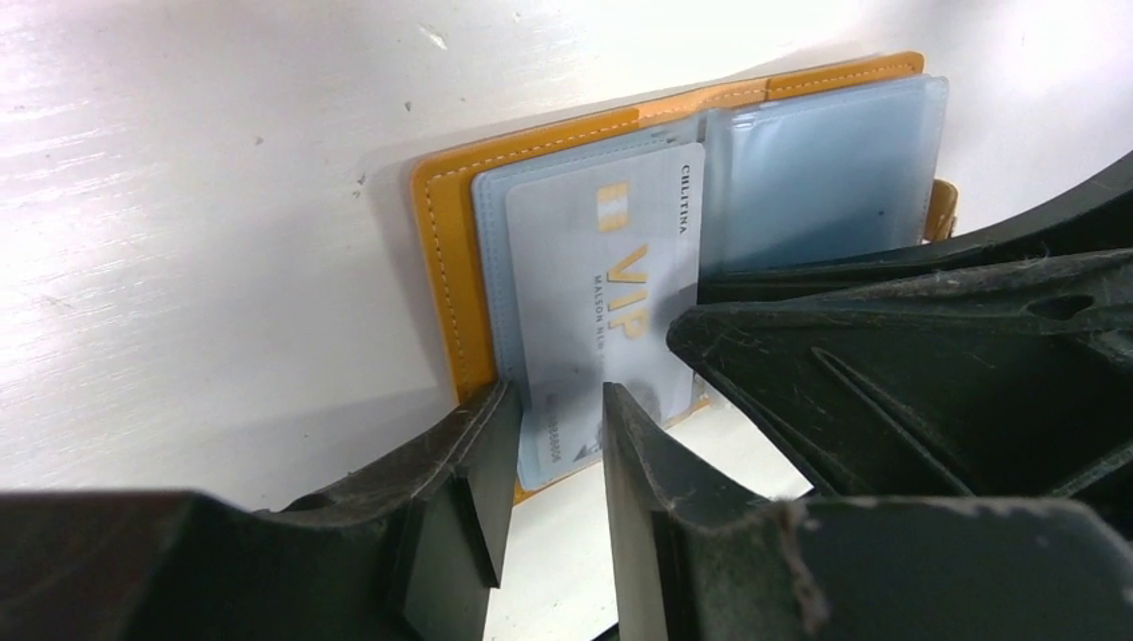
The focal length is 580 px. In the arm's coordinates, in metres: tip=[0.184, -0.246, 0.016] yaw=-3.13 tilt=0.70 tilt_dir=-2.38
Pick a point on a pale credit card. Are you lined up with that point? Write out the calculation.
Pale credit card: pixel (603, 221)
Spot straight below the gripper: (549, 385)
Error right in the image ≈ 0.013 m
Error up in the image ≈ 0.042 m
Image right, in the arm's axes = (cos(yaw), sin(yaw)) = (cos(-3.13), sin(-3.13)) = (-1.000, -0.012)
Image up, in the arm's axes = (-sin(yaw), cos(yaw)) = (0.012, -1.000)
Move = error right * image right + error up * image up = 0.013 * (-1.000, -0.012) + 0.042 * (0.012, -1.000) = (-0.012, -0.042) m
Goal = tip + move = (0.184, -0.246) + (-0.012, -0.042) = (0.172, -0.288) m
Distance to move = sqrt((-0.012)^2 + (-0.042)^2) = 0.044 m
Lined up (within 0.02 m)? 0.044 >= 0.02, so no
